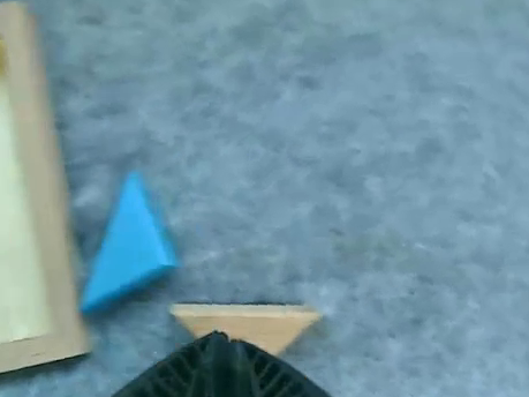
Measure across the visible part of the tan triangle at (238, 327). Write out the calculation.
Physical size ≈ 3.9 cm
Endpoints: (184, 327), (305, 329)
Size in the image = √((305 - 184)² + (329 - 327)²) = 121 px
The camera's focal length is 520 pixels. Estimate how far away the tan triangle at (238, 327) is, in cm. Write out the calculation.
Distance from the camera = focal length · physical size / size in the image = 520 · 3.9 / 121 = 16.8 cm
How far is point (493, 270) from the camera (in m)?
0.17
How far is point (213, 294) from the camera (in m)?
0.17
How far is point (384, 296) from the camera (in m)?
0.17
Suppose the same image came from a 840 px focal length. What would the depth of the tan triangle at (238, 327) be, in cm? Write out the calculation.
Distance from the camera = focal length · physical size / size in the image = 840 · 3.9 / 121 = 27.1 cm
